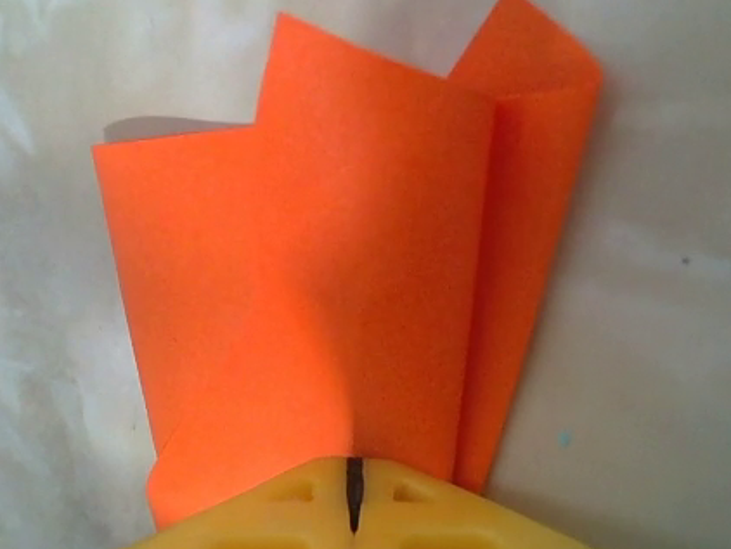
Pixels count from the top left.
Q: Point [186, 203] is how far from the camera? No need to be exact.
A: 10 cm.
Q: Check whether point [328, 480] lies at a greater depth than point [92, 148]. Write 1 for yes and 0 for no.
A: 0
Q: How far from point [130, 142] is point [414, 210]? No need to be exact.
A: 5 cm.
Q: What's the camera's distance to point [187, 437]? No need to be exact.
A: 12 cm.
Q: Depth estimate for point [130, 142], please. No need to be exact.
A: 10 cm.
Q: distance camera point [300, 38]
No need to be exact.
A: 8 cm.
